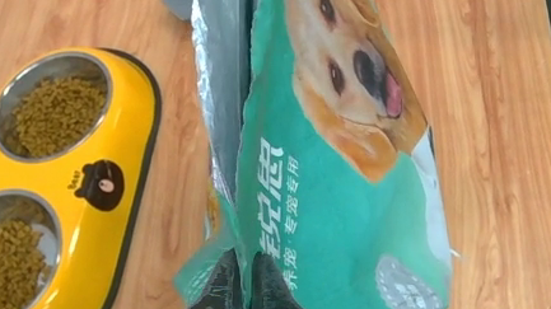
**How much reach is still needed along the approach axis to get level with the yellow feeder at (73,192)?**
Approximately 251 millimetres

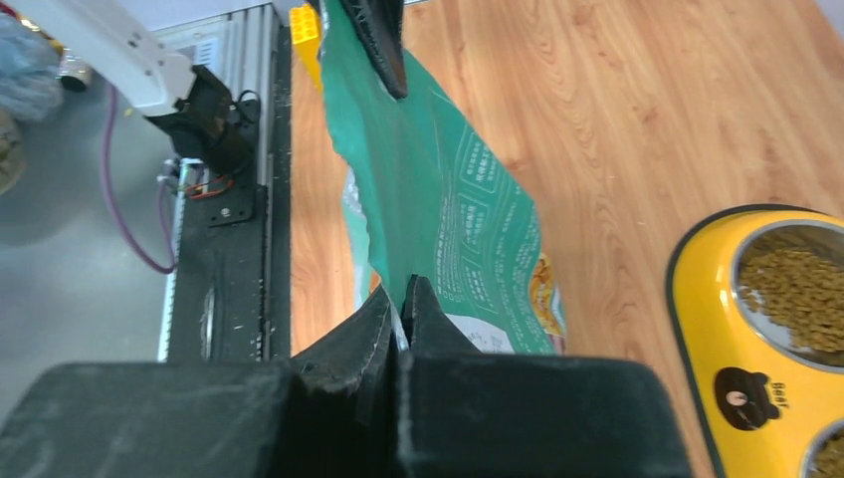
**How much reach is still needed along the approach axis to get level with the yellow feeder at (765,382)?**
Approximately 52 millimetres

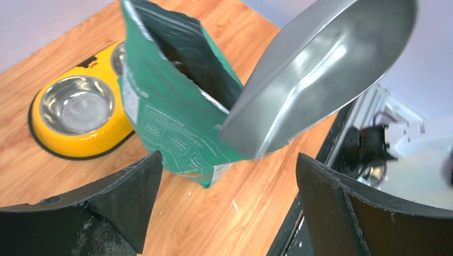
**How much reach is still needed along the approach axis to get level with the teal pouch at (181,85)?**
Approximately 70 millimetres

